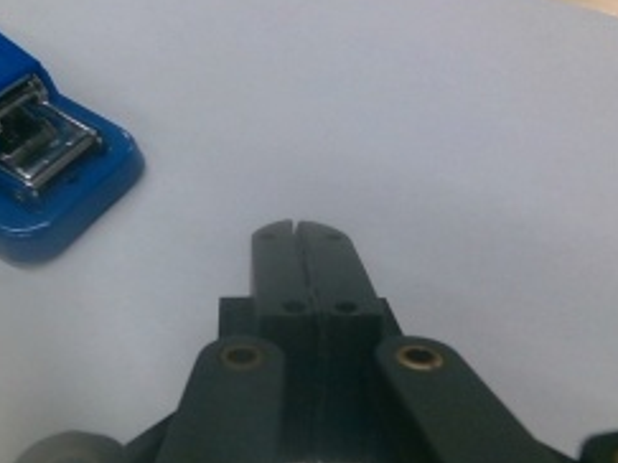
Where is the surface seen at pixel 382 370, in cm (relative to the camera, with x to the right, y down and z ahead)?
(0.8, 1.6, 6.6)

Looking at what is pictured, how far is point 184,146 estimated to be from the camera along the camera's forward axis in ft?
0.56

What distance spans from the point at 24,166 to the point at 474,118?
0.464 feet

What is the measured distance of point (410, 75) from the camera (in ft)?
0.67

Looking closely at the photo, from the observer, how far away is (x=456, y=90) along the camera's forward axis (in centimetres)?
20.0

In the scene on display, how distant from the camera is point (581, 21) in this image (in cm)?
23.7

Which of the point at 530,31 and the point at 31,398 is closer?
the point at 31,398

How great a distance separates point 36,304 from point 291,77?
11.6cm

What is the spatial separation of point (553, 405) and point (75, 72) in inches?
7.02

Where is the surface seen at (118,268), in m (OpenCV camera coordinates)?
(-0.050, 0.010, 0.140)

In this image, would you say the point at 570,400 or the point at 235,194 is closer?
the point at 570,400

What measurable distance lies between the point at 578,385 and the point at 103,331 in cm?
11.2

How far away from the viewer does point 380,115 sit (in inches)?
7.42

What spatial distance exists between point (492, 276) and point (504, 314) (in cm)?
1.2

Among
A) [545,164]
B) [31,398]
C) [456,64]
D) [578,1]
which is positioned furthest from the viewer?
[578,1]

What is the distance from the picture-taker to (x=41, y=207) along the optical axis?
13.6 centimetres

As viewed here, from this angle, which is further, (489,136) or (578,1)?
(578,1)

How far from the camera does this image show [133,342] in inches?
5.04

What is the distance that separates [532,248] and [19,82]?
0.14 m

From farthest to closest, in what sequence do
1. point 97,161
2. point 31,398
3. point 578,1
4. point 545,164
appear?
point 578,1, point 545,164, point 97,161, point 31,398

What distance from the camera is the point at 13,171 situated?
0.436ft

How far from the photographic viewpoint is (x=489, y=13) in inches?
9.24

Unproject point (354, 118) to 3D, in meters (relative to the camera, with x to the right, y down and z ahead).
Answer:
(0.015, -0.038, 0.187)
